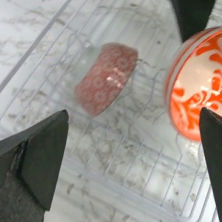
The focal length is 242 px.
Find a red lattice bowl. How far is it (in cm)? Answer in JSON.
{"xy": [106, 78], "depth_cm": 29.4}
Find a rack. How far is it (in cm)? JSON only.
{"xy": [120, 164], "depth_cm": 37.2}
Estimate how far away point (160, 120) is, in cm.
40.2
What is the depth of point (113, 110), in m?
0.405
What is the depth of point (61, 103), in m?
0.406
